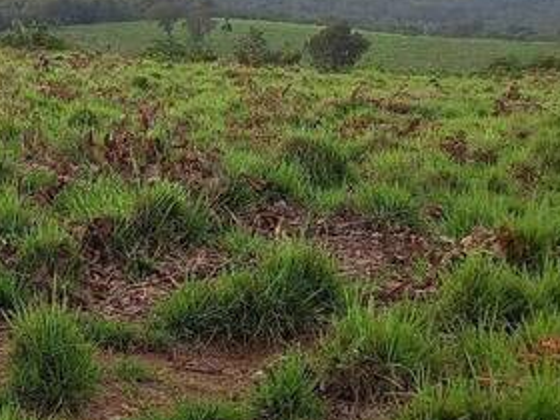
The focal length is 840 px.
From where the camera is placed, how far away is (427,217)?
681 centimetres

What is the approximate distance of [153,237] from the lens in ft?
18.3

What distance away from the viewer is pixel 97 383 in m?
3.82

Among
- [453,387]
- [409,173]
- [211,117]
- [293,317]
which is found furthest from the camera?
[211,117]

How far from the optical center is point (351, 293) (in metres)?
4.92

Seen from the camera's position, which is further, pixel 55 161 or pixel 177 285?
pixel 55 161

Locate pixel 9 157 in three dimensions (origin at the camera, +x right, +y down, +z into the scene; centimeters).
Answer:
(-228, -44, 685)

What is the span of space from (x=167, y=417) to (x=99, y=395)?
37 centimetres

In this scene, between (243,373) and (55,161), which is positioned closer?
(243,373)

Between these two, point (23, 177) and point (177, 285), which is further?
point (23, 177)

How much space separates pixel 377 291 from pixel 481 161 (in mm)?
4303

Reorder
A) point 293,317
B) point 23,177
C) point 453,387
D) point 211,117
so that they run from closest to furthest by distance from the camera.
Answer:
point 453,387, point 293,317, point 23,177, point 211,117

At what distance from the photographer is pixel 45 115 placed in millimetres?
9186

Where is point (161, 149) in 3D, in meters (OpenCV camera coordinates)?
(-1.09, -0.56, 7.59)

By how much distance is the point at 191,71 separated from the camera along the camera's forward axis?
1744cm

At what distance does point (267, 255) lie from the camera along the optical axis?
5.17m

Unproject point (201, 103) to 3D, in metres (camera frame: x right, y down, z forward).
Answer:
(-1.10, -1.49, 11.62)

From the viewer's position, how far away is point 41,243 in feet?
16.4

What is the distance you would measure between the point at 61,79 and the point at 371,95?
5.39 m

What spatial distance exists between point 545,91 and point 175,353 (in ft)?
54.4

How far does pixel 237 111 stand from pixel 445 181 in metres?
3.95

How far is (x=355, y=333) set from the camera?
4.25 m

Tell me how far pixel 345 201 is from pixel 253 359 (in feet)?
8.96
